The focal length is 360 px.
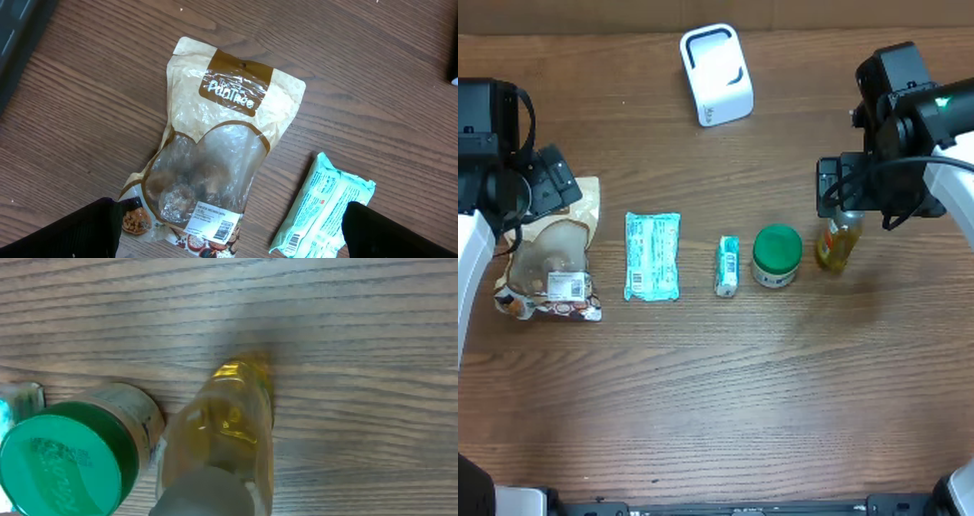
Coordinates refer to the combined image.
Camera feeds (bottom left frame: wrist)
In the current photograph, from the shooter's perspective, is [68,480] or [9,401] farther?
[9,401]

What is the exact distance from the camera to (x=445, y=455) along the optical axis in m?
0.241

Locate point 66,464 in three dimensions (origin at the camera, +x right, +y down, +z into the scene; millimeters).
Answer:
(-81, 39, 181)

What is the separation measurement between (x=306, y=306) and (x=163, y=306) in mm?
93

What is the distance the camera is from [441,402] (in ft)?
0.770

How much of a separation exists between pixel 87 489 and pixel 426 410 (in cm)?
21.4

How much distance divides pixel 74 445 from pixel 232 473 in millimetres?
101

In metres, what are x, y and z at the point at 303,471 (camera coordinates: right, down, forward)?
(0.053, 0.061, 0.255)

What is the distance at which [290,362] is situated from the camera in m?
0.241

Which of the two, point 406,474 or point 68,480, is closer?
point 68,480

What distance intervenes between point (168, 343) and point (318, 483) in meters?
0.144

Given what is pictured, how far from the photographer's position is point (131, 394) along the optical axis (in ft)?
0.768

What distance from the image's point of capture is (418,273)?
222 millimetres

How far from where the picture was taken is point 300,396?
0.802 feet

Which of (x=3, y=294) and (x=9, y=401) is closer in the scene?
(x=9, y=401)

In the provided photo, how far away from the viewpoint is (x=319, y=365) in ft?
0.785

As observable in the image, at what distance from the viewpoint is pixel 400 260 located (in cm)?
22.1

